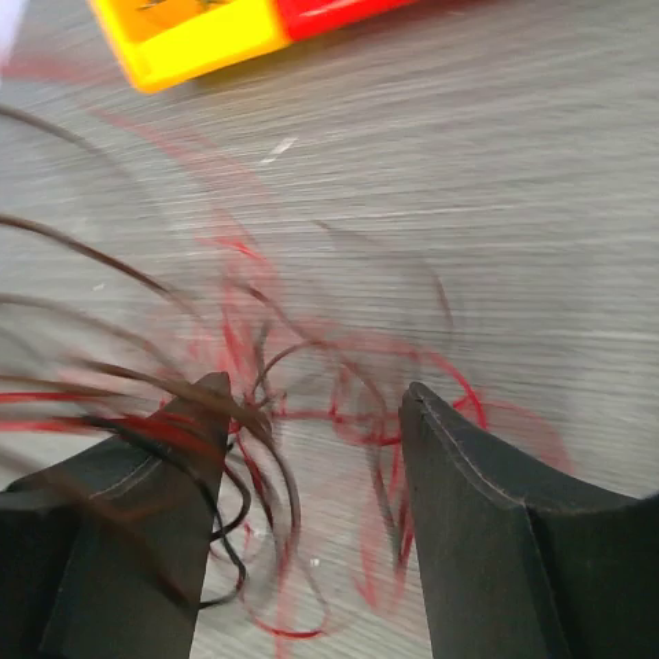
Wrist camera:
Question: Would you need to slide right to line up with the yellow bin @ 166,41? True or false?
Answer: false

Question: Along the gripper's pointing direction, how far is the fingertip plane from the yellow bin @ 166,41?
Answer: about 25.0 cm

